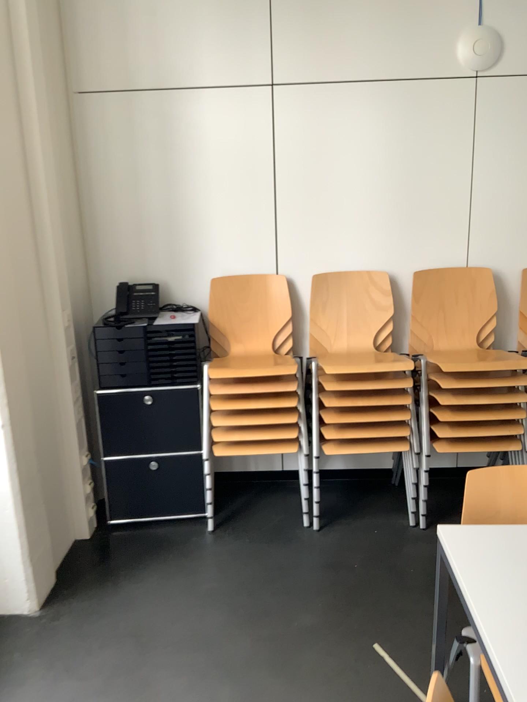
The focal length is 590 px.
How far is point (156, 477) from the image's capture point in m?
2.95

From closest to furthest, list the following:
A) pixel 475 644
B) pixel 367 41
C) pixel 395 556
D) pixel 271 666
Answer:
1. pixel 475 644
2. pixel 271 666
3. pixel 395 556
4. pixel 367 41

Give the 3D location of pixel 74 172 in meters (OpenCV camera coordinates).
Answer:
(-0.96, -0.87, 2.99)

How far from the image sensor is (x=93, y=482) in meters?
3.21

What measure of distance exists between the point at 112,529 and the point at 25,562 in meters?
0.68

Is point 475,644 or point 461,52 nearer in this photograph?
point 475,644

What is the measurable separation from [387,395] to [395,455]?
1.18ft

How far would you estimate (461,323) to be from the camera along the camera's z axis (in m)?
3.03

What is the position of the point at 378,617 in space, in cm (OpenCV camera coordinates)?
(45, 107, 229)

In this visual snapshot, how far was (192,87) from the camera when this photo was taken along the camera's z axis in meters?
2.90

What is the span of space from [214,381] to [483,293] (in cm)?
146

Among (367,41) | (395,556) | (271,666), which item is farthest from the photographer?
(367,41)

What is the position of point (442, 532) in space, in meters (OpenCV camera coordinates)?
(0.47, 0.50, 1.54)

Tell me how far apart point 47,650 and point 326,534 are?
4.31ft

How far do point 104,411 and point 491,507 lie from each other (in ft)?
6.14

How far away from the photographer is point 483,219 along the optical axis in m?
3.03

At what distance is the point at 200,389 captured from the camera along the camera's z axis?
2.89 m

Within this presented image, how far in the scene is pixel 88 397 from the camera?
9.76 feet

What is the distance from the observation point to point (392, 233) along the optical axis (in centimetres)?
306

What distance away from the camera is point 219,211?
304 centimetres

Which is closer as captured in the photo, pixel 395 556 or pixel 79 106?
pixel 395 556

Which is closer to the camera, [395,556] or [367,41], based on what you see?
[395,556]

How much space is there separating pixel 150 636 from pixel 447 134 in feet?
8.65
